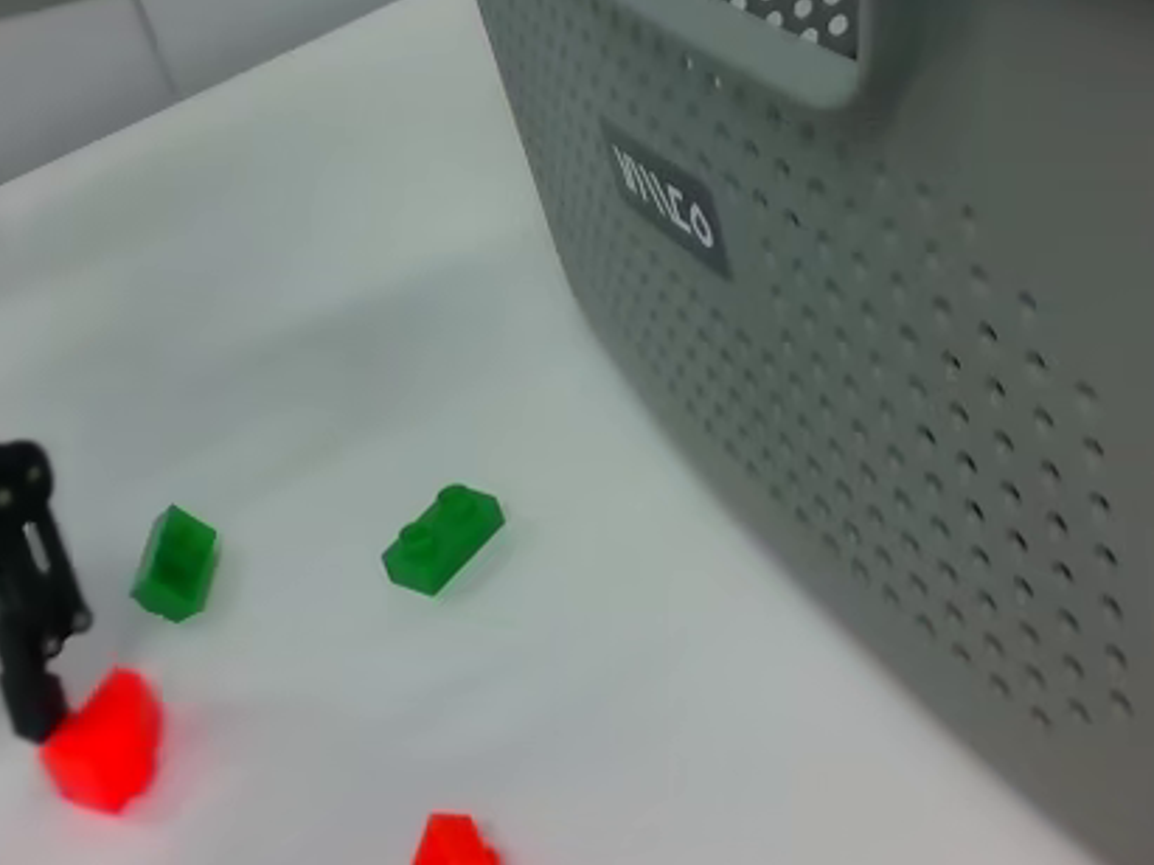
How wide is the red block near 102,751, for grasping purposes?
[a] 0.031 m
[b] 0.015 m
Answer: [a]
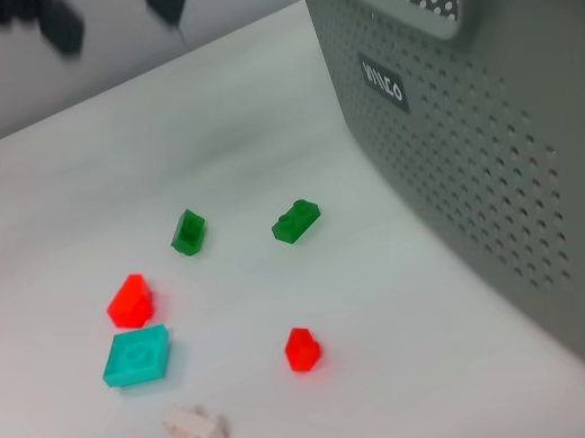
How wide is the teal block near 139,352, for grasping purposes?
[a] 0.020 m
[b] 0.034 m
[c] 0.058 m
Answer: [b]
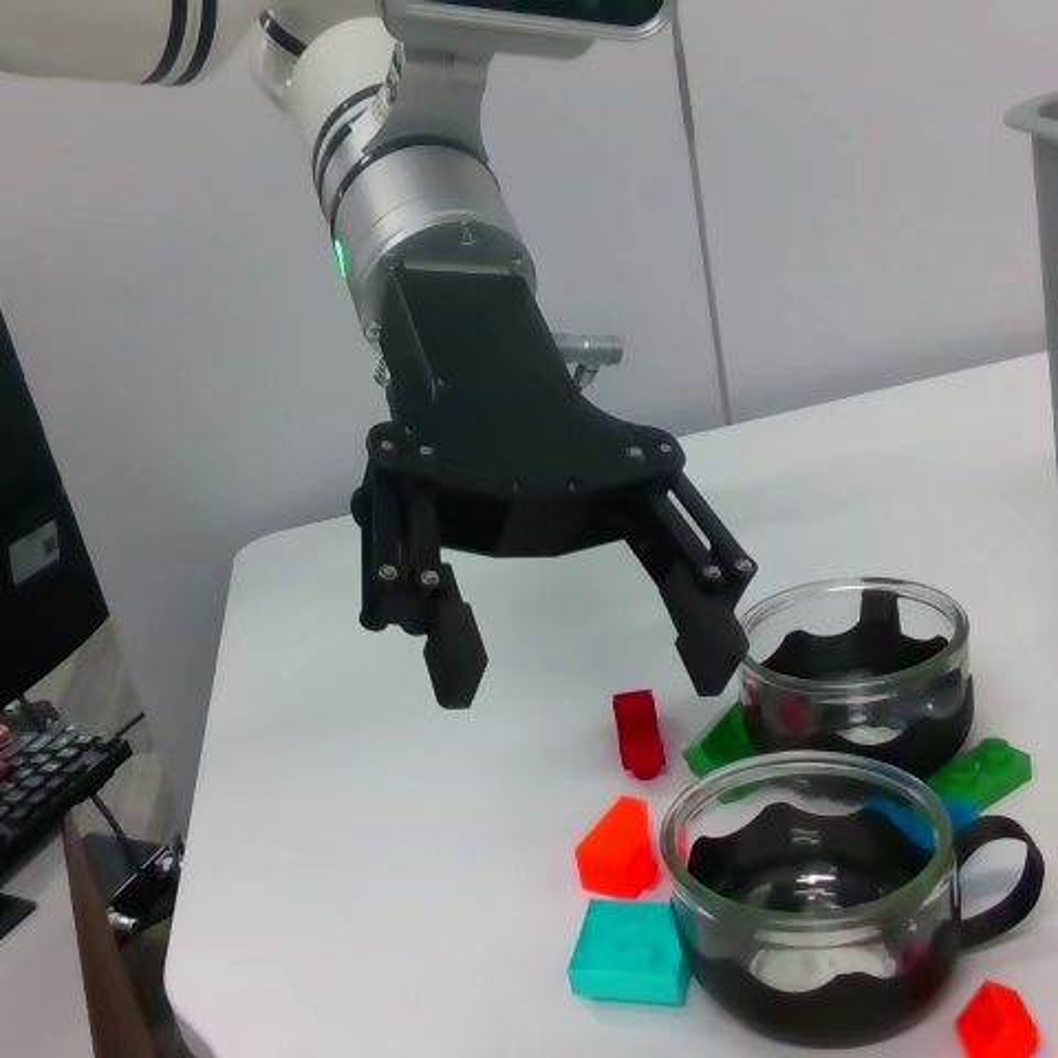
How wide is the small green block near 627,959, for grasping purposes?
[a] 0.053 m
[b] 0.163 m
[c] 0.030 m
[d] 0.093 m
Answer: [c]
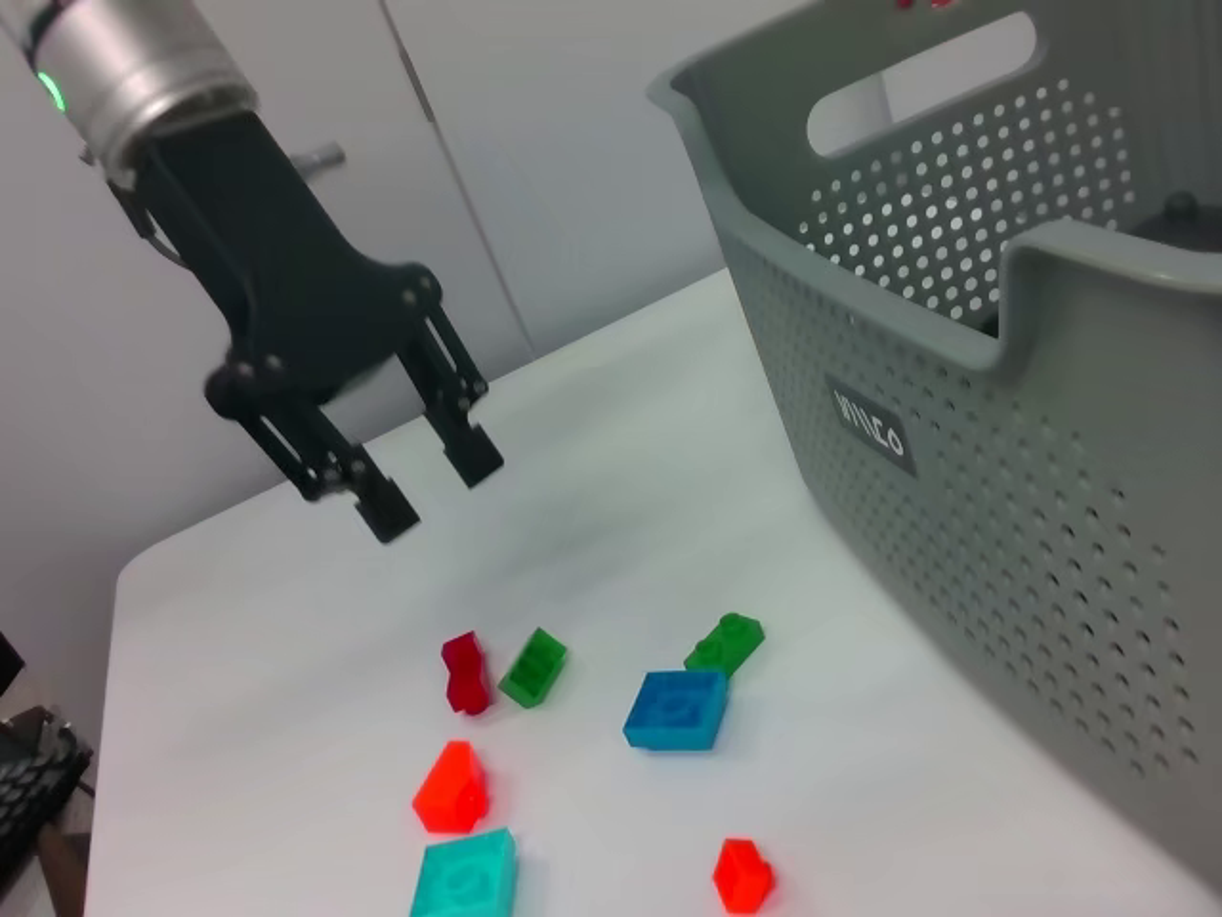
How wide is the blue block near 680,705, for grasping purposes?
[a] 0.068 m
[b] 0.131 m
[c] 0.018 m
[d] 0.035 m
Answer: [d]
